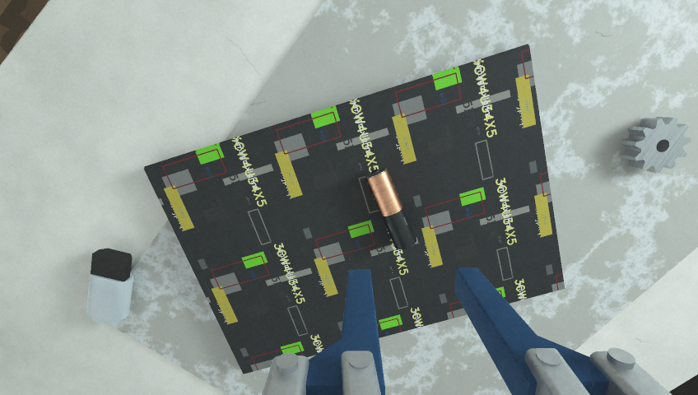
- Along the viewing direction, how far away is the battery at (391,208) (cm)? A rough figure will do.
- It's 20 cm away.
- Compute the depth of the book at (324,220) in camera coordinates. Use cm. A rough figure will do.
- About 21 cm.
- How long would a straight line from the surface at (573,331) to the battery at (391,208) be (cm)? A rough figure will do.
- Estimated: 18 cm.
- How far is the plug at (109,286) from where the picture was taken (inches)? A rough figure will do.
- The camera is 9 in from the plug at (109,286).
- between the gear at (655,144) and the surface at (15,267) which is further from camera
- The surface at (15,267) lies farther out.
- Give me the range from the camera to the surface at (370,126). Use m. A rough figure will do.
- The camera is 0.20 m from the surface at (370,126).
